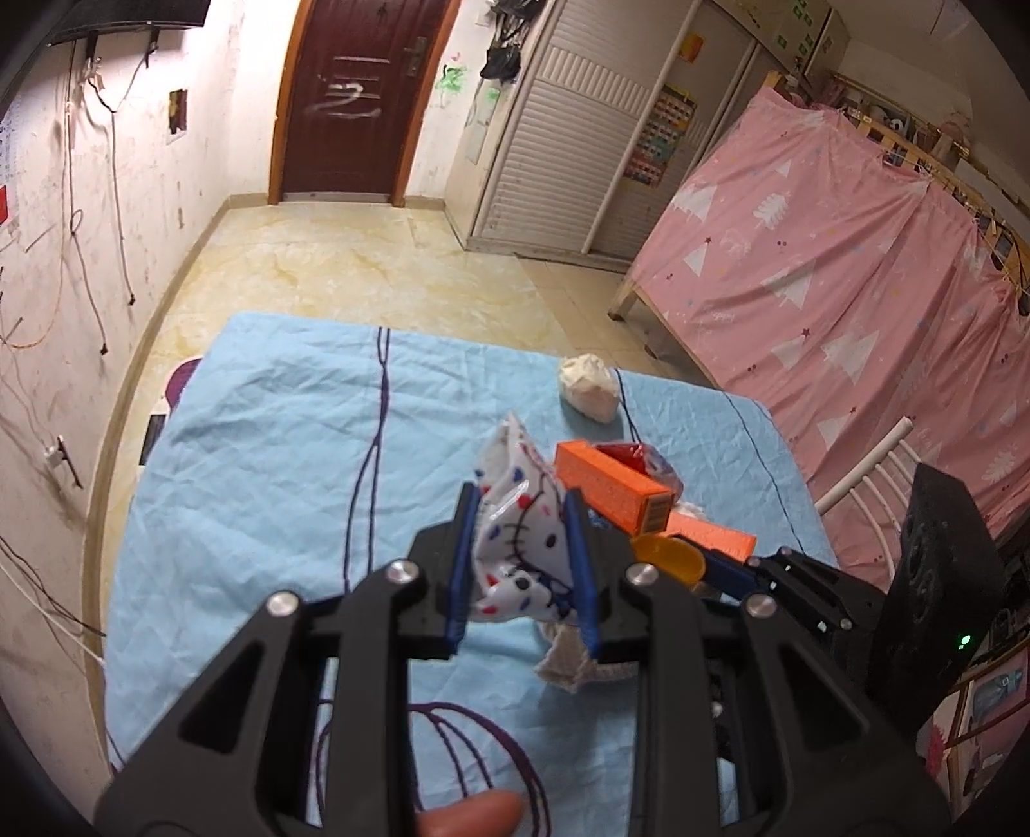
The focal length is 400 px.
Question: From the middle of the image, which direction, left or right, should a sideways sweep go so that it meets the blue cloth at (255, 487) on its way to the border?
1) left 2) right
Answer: 1

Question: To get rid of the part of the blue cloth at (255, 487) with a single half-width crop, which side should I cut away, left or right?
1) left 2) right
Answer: 1

